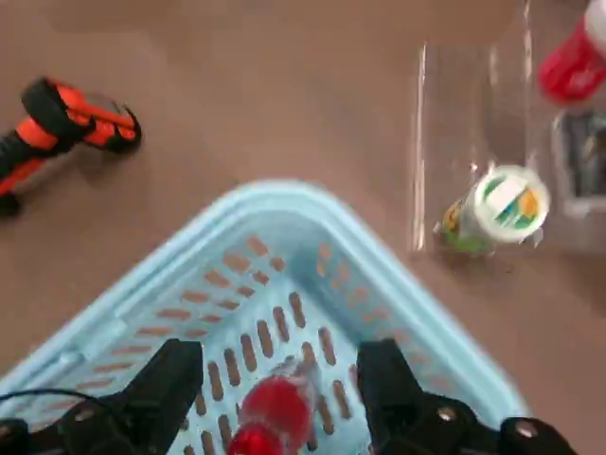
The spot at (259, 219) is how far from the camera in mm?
226

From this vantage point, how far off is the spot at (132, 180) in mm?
426

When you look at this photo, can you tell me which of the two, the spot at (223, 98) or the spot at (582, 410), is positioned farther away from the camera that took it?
spot at (223, 98)

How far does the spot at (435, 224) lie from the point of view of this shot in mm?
389

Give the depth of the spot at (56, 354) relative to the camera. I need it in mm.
210

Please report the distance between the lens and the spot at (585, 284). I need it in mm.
365

